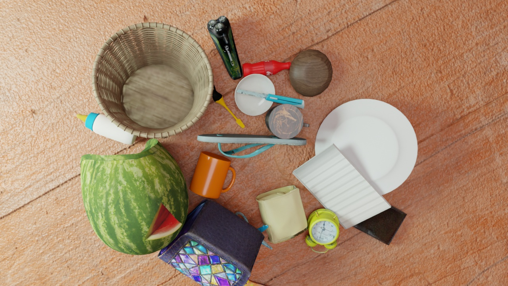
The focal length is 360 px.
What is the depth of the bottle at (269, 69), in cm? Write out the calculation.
Edges: (242, 70), (290, 65)
Actual size across the line of sight ≈ 11.8 cm
Size in the image = √((290 - 242)² + (70 - 65)²) = 48 px
Depth = focal length × actual size / size in the image = 360 × 11.8 / 48 = 88.5 cm
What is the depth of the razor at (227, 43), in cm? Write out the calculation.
Edges: (216, 19), (239, 78)
Actual size across the line of sight ≈ 15.2 cm
Size in the image = √((239 - 216)² + (78 - 19)²) = 63 px
Depth = focal length × actual size / size in the image = 360 × 15.2 / 63 = 86.9 cm
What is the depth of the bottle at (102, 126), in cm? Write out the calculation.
Edges: (79, 114), (131, 144)
Actual size across the line of sight ≈ 14.4 cm
Size in the image = √((131 - 79)² + (144 - 114)²) = 60 px
Depth = focal length × actual size / size in the image = 360 × 14.4 / 60 = 86.4 cm
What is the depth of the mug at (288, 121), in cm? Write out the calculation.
Edges: (265, 121), (303, 121)
Actual size across the line of sight ≈ 9.2 cm
Size in the image = 303 - 265 = 38 px
Depth = focal length × actual size / size in the image = 360 × 9.2 / 38 = 87.2 cm
